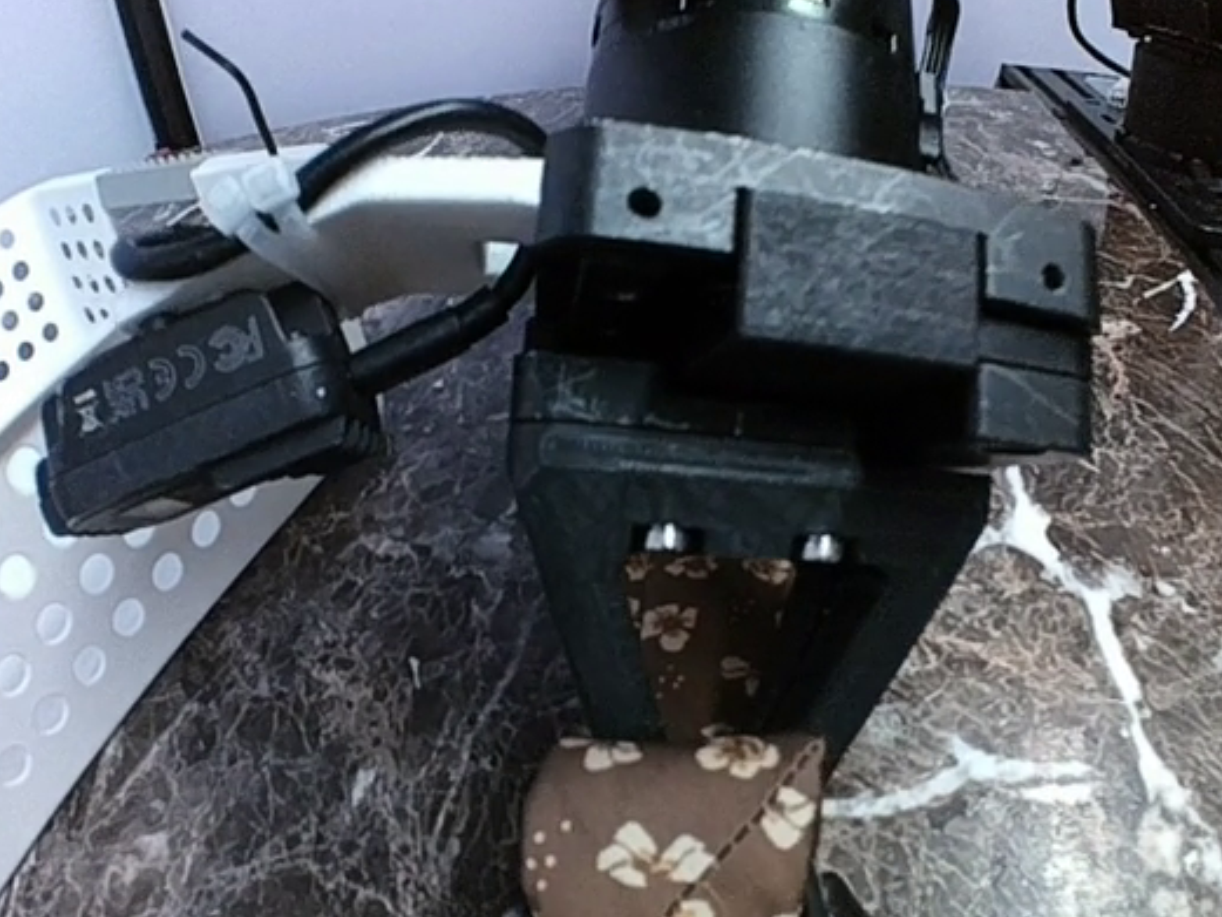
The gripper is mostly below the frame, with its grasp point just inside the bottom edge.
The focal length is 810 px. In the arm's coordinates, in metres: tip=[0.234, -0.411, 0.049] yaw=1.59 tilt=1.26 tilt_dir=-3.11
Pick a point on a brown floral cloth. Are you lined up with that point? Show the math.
Brown floral cloth: pixel (664, 852)
Spot straight below the gripper: (677, 912)
Error right in the picture ≈ -0.001 m
Error up in the picture ≈ 0.003 m
Picture right, in the arm's axes = (cos(yaw), sin(yaw)) = (cos(1.59), sin(1.59)) = (-0.019, 1.000)
Picture up, in the arm's axes = (-sin(yaw), cos(yaw)) = (-1.000, -0.019)
Move = error right × picture right + error up × picture up = -0.001 × (-0.019, 1.000) + 0.003 × (-1.000, -0.019) = (-0.003, -0.001) m
Target = tip + move = (0.234, -0.411) + (-0.003, -0.001) = (0.231, -0.412) m
Length of the move = √((-0.003)² + (-0.001)²) = 0.003 m
Lined up (within 0.02 m)? 0.003 < 0.02, so yes
